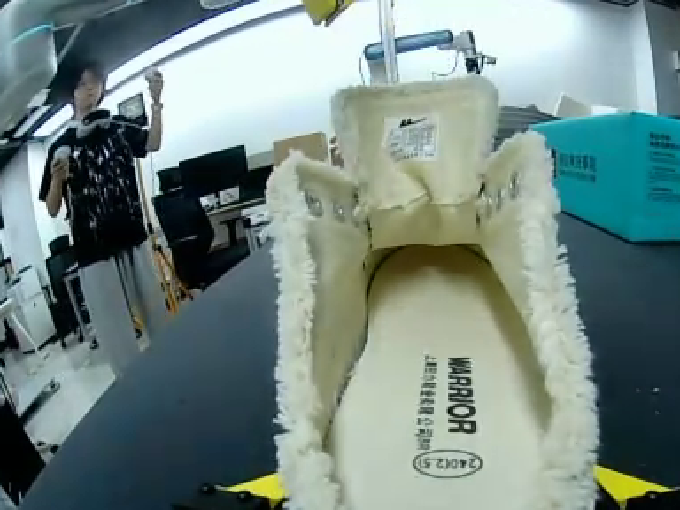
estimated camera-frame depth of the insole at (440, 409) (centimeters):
9.5
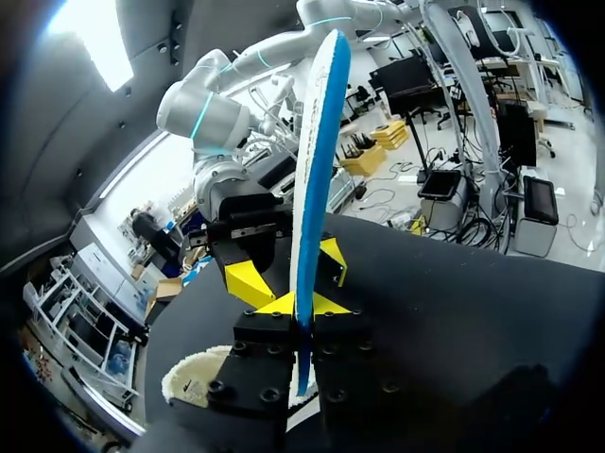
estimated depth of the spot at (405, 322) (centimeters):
17.0
